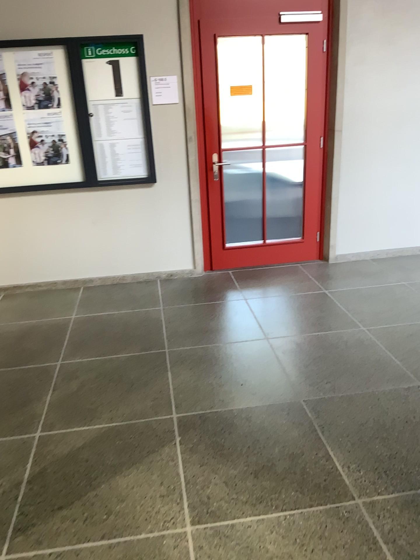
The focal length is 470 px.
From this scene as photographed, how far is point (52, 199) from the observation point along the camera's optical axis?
12.9 ft

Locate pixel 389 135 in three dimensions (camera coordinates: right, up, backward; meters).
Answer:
(1.60, 1.28, -4.19)

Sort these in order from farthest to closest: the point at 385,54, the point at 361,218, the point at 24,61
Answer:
the point at 361,218
the point at 385,54
the point at 24,61

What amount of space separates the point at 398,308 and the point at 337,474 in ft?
5.97

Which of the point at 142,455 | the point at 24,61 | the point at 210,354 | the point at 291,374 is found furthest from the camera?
the point at 24,61

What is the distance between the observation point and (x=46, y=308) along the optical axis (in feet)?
12.4

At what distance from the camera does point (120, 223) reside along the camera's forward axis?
4109mm

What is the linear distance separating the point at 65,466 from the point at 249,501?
84 cm

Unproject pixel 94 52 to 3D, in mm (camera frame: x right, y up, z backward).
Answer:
(-895, 1730, -3588)

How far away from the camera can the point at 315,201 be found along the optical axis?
14.4 feet

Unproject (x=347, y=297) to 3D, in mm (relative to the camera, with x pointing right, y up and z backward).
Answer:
(1087, -152, -3717)

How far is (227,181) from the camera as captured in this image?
4.18 m

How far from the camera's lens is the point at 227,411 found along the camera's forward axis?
244 cm

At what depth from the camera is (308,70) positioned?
3967 millimetres

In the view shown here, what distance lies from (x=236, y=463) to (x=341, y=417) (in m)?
0.61

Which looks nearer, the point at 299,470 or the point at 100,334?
the point at 299,470

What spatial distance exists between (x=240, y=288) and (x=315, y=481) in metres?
2.18

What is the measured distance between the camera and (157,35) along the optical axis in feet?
11.9

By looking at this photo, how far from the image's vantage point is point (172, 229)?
420cm

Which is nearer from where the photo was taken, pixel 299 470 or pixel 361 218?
pixel 299 470

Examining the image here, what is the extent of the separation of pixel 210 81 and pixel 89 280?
2.00 metres

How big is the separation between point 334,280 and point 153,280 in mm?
1608

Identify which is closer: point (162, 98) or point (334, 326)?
point (334, 326)
